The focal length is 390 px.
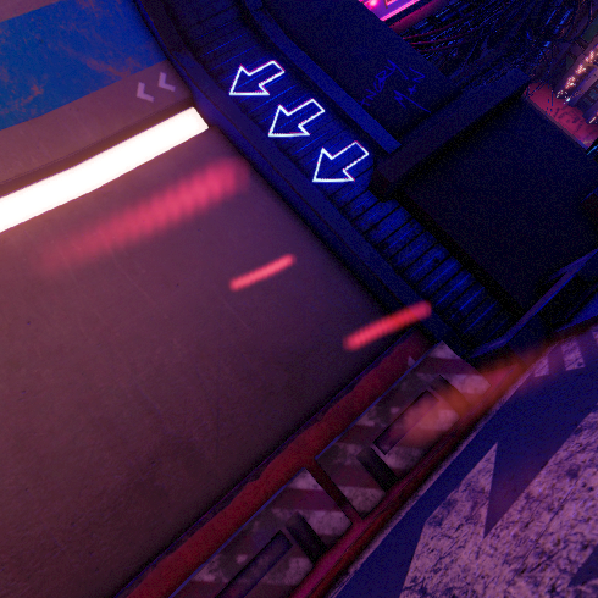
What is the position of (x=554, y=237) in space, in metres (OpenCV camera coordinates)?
(5.04, -1.21, 7.45)

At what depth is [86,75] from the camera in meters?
8.22

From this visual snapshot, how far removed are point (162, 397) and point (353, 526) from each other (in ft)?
12.4

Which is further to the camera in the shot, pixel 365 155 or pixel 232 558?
pixel 365 155

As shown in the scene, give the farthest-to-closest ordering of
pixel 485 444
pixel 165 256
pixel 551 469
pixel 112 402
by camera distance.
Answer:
pixel 165 256 > pixel 112 402 > pixel 485 444 > pixel 551 469

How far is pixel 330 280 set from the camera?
7.97 meters

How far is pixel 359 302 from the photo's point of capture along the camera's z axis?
785 cm

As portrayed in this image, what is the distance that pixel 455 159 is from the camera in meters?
7.93

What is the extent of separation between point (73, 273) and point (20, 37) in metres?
4.60

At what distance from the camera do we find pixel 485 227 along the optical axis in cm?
746

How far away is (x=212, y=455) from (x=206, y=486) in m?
0.46

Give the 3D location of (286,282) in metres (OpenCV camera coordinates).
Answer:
(-0.25, -0.33, 7.88)

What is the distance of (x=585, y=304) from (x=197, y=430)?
624 centimetres

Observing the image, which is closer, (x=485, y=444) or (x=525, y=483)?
(x=525, y=483)

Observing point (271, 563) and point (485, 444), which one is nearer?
point (485, 444)

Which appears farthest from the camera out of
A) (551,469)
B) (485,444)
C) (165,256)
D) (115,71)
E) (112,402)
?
(115,71)

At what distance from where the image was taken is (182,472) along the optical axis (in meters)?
6.43

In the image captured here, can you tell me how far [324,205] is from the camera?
300 inches

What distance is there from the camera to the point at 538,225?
7524 mm

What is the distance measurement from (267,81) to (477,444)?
8399 millimetres

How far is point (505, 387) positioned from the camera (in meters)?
5.19

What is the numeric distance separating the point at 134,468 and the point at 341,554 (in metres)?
3.66

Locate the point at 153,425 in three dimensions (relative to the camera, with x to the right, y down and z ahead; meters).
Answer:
(-2.42, 2.10, 6.64)
